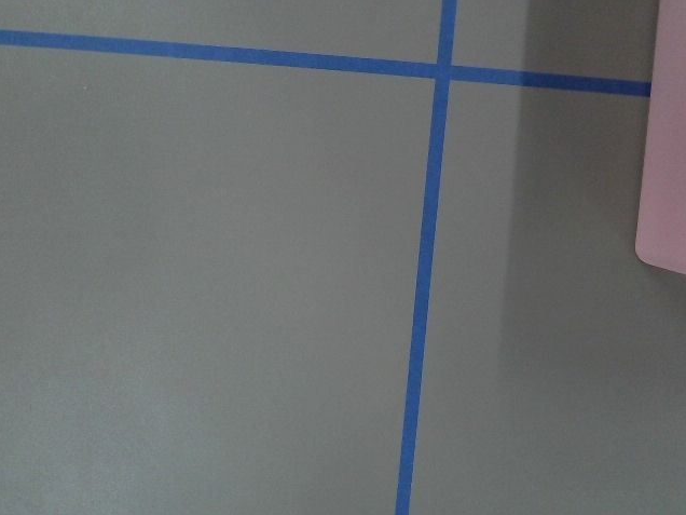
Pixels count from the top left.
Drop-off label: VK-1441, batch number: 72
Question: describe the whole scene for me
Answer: The view is mostly a flat grey surface with two blue lines crossing near the top. A smooth pink object with a rounded corner is partly in frame at the upper right. There's a soft shadow on the surface to the left of it.

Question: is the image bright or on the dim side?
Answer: On the dim side.

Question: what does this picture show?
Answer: A plain grey surface with crossing blue lines and part of a pink object at the right edge.

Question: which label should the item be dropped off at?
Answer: It should go to the label VK-1441.

Question: Find the real distance, not the image one, between pixel (319, 446) and the point at (666, 159).
Answer: 30.1 cm

